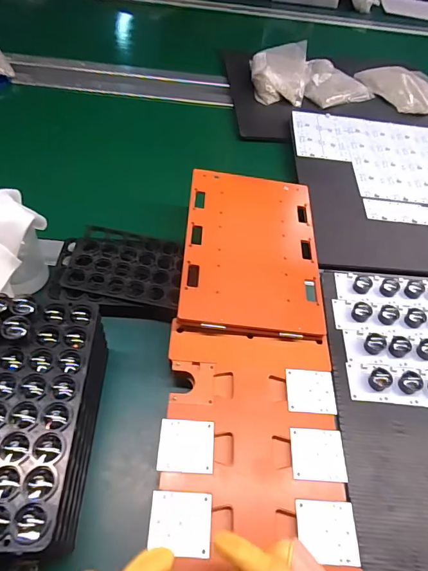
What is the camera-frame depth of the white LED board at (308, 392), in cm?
39.6
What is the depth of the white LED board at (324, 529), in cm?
32.0
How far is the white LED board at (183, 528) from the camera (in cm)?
31.4
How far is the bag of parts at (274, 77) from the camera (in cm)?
81.9
